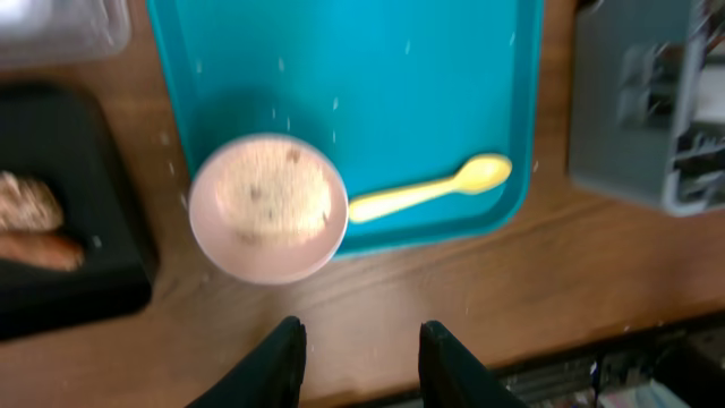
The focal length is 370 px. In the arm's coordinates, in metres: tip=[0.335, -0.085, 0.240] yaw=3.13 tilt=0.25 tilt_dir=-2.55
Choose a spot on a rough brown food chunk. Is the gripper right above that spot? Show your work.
Rough brown food chunk: at (31, 213)
Spot straight below the gripper: (308, 164)
Gap right in the image ≈ -0.207 m
Gap up in the image ≈ -0.030 m
Image right, in the arm's axes = (cos(yaw), sin(yaw)) = (cos(3.13), sin(3.13)) = (-1.000, 0.012)
Image up, in the arm's axes = (-sin(yaw), cos(yaw)) = (-0.012, -1.000)
Move = gap right × image right + gap up × image up = -0.207 × (-1.000, 0.012) + (-0.030) × (-0.012, -1.000) = (0.207, 0.028) m
New position = tip + move = (0.335, -0.085) + (0.207, 0.028) = (0.542, -0.057) m
Distance to move = √(0.207² + 0.028²) = 0.209 m
Lined up (within 0.02 m)? 0.209 ≥ 0.02, so no
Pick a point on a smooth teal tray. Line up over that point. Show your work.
Smooth teal tray: at (393, 79)
Spot straight below the gripper: (308, 164)
Gap right in the image ≈ 0.075 m
Gap up in the image ≈ 0.066 m
Image right, in the arm's axes = (cos(yaw), sin(yaw)) = (cos(3.13), sin(3.13)) = (-1.000, 0.012)
Image up, in the arm's axes = (-sin(yaw), cos(yaw)) = (-0.012, -1.000)
Move = gap right × image right + gap up × image up = 0.075 × (-1.000, 0.012) + 0.066 × (-0.012, -1.000) = (-0.076, -0.065) m
New position = tip + move = (0.335, -0.085) + (-0.076, -0.065) = (0.259, -0.150) m
Distance to move = √((-0.076)² + (-0.065)²) = 0.100 m
Lined up to begin with (within 0.02 m)? 0.100 ≥ 0.02, so no
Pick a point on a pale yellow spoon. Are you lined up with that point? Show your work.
Pale yellow spoon: at (484, 173)
Spot straight below the gripper: (308, 164)
Gap right in the image ≈ 0.164 m
Gap up in the image ≈ -0.017 m
Image right, in the arm's axes = (cos(yaw), sin(yaw)) = (cos(3.13), sin(3.13)) = (-1.000, 0.012)
Image up, in the arm's axes = (-sin(yaw), cos(yaw)) = (-0.012, -1.000)
Move = gap right × image right + gap up × image up = 0.164 × (-1.000, 0.012) + (-0.017) × (-0.012, -1.000) = (-0.164, 0.019) m
New position = tip + move = (0.335, -0.085) + (-0.164, 0.019) = (0.171, -0.066) m
Distance to move = √((-0.164)² + 0.019²) = 0.165 m
Lined up (within 0.02 m)? 0.165 ≥ 0.02, so no
